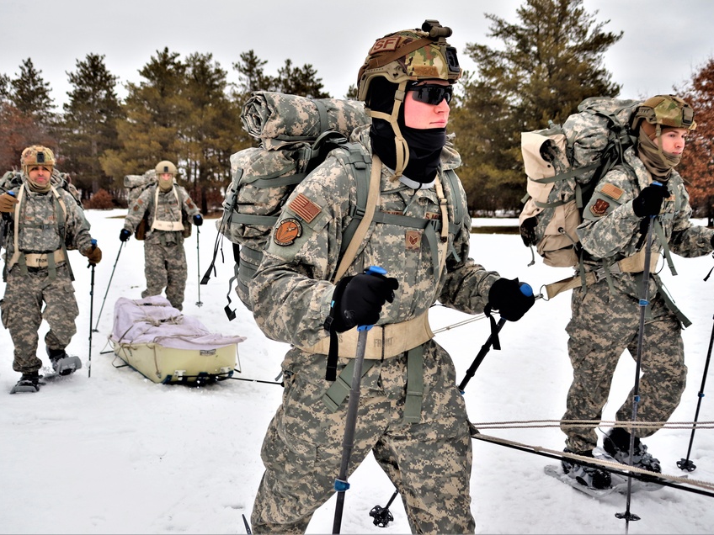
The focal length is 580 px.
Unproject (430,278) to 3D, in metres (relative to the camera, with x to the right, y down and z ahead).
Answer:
(0.34, 0.05, 2.68)

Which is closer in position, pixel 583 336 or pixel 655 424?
pixel 655 424

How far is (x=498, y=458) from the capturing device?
5.13 m

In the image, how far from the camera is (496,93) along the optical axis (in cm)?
2480

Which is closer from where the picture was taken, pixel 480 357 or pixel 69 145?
pixel 480 357

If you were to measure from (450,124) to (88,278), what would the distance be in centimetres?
1781

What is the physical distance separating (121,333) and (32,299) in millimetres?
1190

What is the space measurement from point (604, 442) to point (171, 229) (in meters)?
7.67

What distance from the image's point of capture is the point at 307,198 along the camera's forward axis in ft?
7.84

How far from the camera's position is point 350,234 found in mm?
2525

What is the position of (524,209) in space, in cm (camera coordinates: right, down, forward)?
(139, -48, 482)

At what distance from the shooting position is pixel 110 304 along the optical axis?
11.9 meters

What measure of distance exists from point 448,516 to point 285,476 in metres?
0.74

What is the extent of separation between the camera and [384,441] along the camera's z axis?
2.69 meters

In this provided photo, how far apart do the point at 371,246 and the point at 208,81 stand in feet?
123

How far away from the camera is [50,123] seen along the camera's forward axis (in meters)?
42.7

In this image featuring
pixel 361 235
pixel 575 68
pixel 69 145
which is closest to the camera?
pixel 361 235

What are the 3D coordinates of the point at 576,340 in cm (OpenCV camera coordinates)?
(173, 58, 461)

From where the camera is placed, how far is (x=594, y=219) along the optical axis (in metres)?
4.22

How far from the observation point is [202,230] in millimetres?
24569

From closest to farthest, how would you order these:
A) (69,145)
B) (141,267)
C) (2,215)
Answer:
(2,215)
(141,267)
(69,145)

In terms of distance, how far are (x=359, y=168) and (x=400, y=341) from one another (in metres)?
0.79
